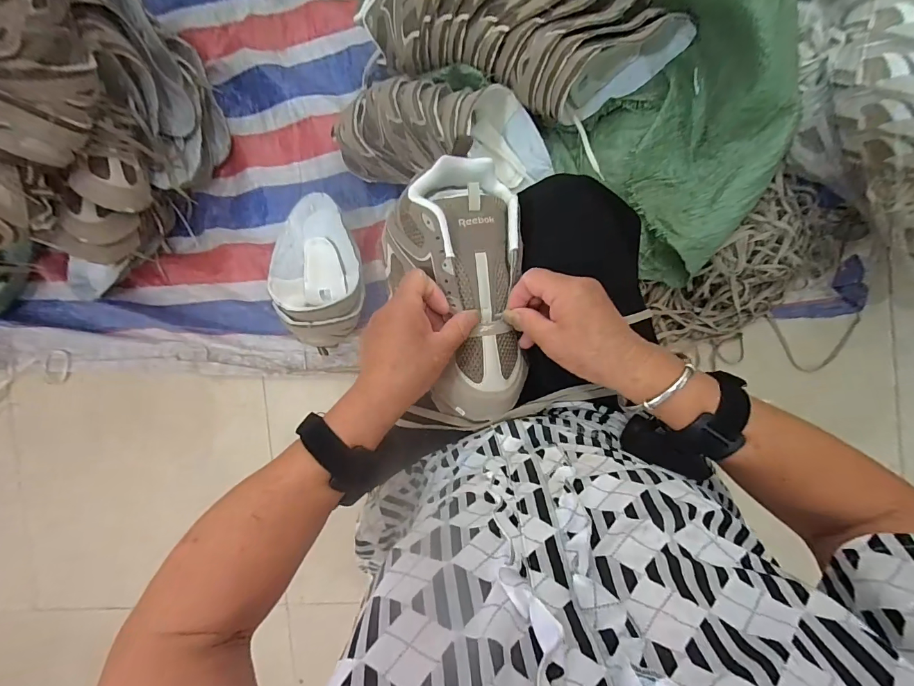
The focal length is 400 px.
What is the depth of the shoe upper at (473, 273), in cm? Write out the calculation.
Edge pixels: (458, 156), (468, 421)
Physical span ≈ 25.1 cm
Apparent span = √((468 - 458)² + (421 - 156)²) = 265 px
Distance = focal length × physical span / apparent span = 400 × 25.1 / 265 = 37.9 cm
